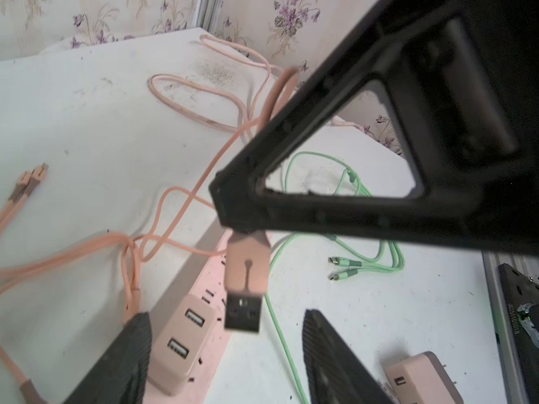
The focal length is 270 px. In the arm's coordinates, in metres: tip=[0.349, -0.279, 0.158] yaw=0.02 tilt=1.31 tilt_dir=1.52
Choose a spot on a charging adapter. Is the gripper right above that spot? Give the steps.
Charging adapter: at (175, 351)
Going straight down, the gripper lands at: (229, 324)
Offset right in the image ≈ -0.009 m
Offset up in the image ≈ 0.013 m (measured in the arm's xy plane; from this camera angle, the point appears below the landing spot)
Image right, in the arm's axes = (cos(yaw), sin(yaw)) = (cos(0.02), sin(0.02)) = (1.000, 0.020)
Image up, in the arm's axes = (-sin(yaw), cos(yaw)) = (-0.020, 1.000)
Move = offset right × image right + offset up × image up = -0.009 × (1.000, 0.020) + 0.013 × (-0.020, 1.000) = (-0.009, 0.013) m
Goal = tip + move = (0.349, -0.279) + (-0.009, 0.013) = (0.340, -0.266) m
Length of the move = √((-0.009)² + 0.013²) = 0.016 m
Lined up (within 0.02 m)? 0.016 < 0.02, so yes
